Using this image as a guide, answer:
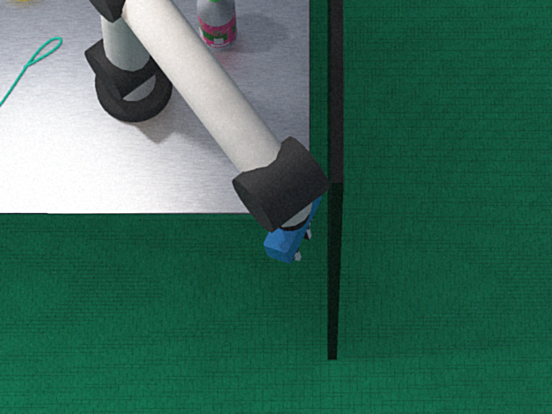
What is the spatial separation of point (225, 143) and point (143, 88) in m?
0.502

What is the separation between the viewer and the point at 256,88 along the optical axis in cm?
413.5

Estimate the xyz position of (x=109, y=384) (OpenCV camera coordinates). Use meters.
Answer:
(-0.351, 0.374, 4.906)

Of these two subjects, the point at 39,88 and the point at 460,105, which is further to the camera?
the point at 460,105

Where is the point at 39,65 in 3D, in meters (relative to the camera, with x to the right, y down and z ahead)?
(-0.423, -0.254, 4.155)

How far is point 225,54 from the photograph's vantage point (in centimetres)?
415.7

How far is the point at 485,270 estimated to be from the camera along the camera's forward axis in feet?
16.330

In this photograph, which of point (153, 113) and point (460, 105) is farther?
point (460, 105)

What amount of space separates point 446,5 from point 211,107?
1696 millimetres

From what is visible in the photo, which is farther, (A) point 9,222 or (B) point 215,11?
(A) point 9,222

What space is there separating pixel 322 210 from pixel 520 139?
0.463 meters

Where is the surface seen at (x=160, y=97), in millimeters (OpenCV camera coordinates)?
(-203, -194, 4094)

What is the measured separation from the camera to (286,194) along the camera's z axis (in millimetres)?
3558

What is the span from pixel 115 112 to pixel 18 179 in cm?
20.7

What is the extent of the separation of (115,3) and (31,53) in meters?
0.603

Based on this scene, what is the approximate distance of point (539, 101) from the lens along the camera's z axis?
200.94 inches

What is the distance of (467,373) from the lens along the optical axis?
16.086 feet

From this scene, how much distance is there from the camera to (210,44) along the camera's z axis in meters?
4.139

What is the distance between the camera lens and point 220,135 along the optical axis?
141.33 inches

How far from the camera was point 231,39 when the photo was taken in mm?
4136

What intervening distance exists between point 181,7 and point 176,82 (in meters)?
0.609
